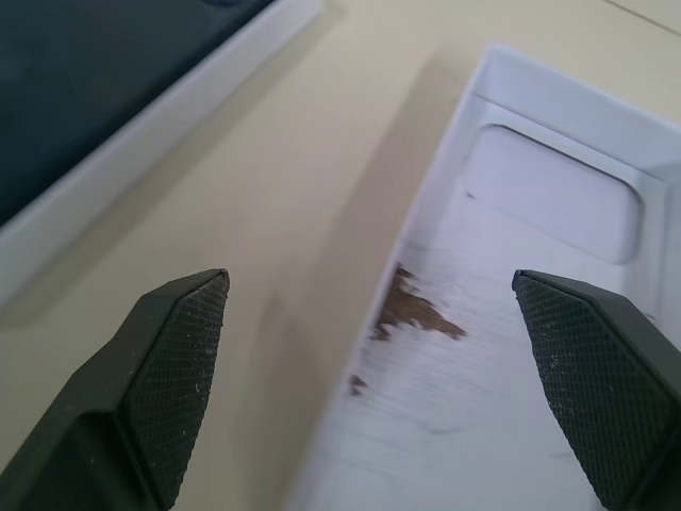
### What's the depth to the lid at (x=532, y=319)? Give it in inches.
3.7 in

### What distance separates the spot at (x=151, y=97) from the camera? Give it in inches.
6.0 in

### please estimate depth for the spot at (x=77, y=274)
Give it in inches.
4.7 in

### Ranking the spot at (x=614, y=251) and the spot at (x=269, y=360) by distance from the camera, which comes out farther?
the spot at (x=614, y=251)

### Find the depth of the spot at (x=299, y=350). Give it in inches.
4.8 in

